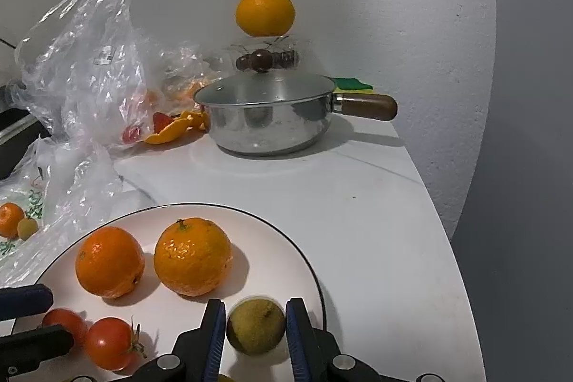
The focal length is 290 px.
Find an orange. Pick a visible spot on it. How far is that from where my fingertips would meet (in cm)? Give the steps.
Where the fingertips would meet: at (256, 311), depth: about 12.9 cm
Orange: at (194, 252), depth: about 14.5 cm
Forward = object depth - fingertip depth = 14.5 - 12.9 = 1.6 cm
Right of the fingertips: about -3.1 cm
Down from the fingertips: about -2.6 cm
Distance = sqrt(forward^2 + right^2 + down^2) = sqrt(1.6^2 + (-3.1)^2 + (-2.6)^2) = 4.4 cm
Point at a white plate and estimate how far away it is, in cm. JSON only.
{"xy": [271, 267], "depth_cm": 16.2}
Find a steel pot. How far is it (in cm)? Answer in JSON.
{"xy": [278, 110], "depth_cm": 26.2}
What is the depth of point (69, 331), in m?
0.12
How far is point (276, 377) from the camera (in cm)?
11.9
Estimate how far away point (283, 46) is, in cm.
39.5
